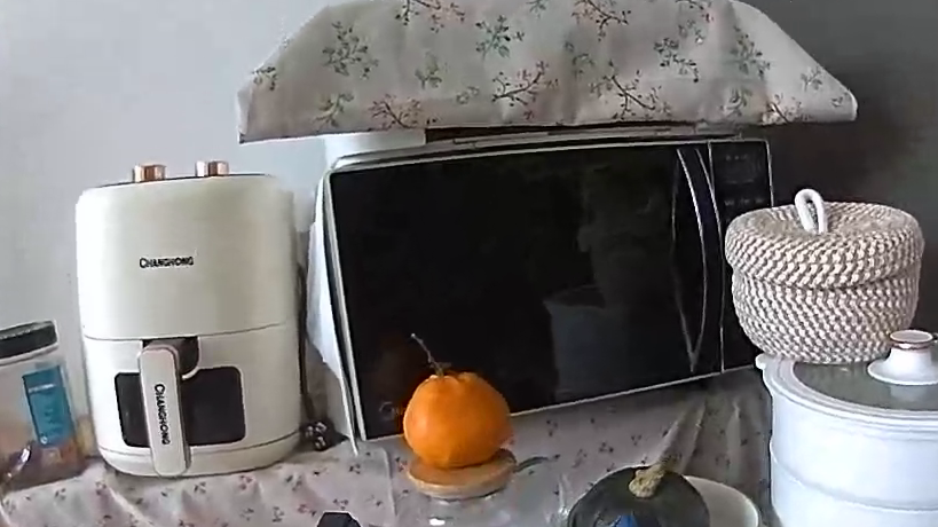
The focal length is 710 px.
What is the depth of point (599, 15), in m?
0.583
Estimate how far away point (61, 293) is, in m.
0.791
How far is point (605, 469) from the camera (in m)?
0.736
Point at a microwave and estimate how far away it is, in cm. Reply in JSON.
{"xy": [554, 265], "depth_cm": 64.4}
